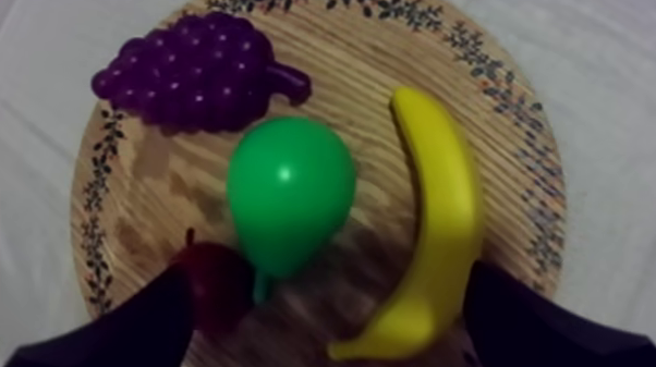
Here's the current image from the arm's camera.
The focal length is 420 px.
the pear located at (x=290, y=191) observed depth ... 192 millimetres
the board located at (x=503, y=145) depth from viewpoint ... 231 millimetres
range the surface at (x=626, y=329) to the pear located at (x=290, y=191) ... 231 millimetres
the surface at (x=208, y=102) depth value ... 224 millimetres
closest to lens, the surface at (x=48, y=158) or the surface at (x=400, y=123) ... The surface at (x=400, y=123)
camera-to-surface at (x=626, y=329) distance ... 211 millimetres
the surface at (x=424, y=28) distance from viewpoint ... 247 millimetres
